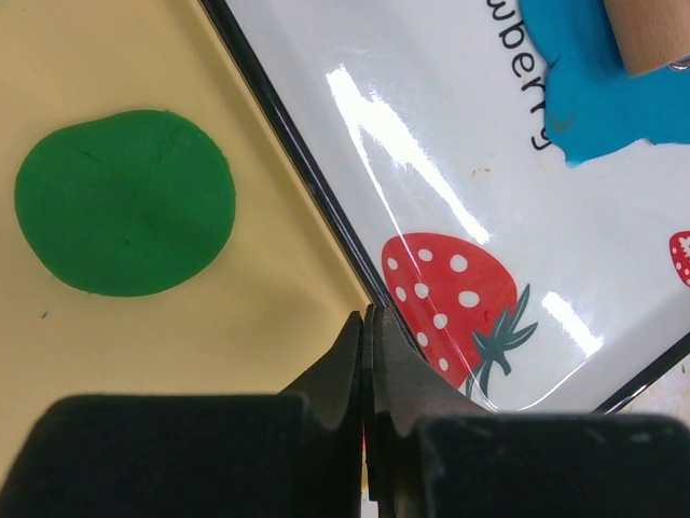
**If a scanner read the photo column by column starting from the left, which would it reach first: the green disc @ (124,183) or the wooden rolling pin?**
the green disc

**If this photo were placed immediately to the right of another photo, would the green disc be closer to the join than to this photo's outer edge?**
yes

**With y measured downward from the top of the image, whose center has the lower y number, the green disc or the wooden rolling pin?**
the wooden rolling pin

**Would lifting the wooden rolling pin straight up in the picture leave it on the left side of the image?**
no

